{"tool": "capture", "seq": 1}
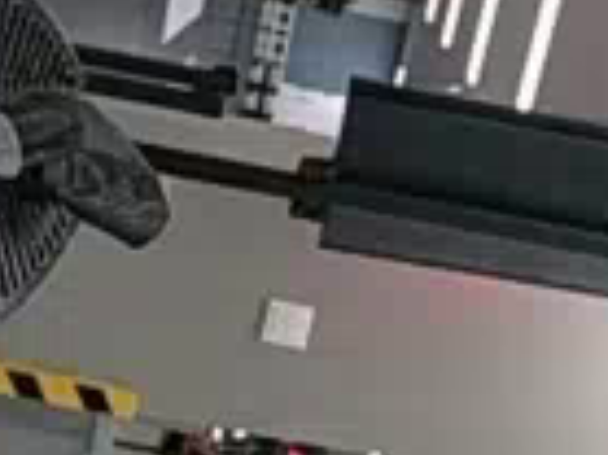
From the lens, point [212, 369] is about 2.50 m away.
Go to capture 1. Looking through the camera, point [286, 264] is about 2.40 m away.
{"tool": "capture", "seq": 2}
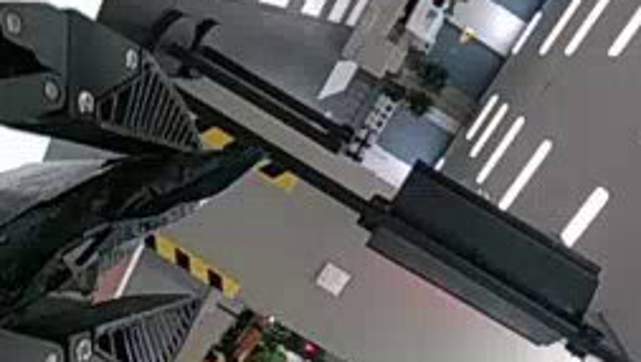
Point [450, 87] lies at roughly 10.03 m from the camera.
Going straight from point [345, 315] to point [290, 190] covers 0.61 m.
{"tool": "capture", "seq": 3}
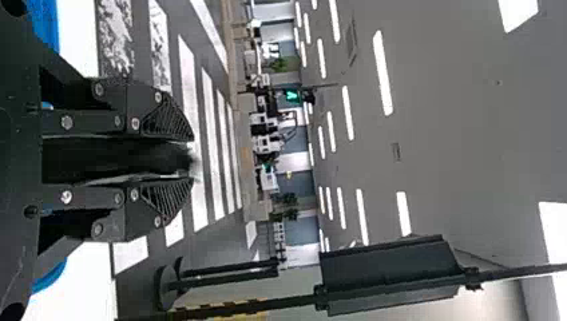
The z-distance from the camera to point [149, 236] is 1.97 m.
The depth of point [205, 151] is 3.56 m.
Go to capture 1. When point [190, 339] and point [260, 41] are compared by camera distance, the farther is point [260, 41].
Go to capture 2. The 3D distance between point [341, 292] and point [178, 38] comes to 1.27 m.
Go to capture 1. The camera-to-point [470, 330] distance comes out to 2.43 m.
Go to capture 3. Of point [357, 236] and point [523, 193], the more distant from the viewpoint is point [357, 236].
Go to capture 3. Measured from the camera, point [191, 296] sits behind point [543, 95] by 0.50 m.
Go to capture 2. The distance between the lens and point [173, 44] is 2.35 m.
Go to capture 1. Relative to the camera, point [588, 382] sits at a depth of 2.46 m.
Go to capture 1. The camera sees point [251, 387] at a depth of 2.51 m.
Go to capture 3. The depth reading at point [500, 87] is 2.04 m.
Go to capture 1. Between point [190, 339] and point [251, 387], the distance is 0.20 m.
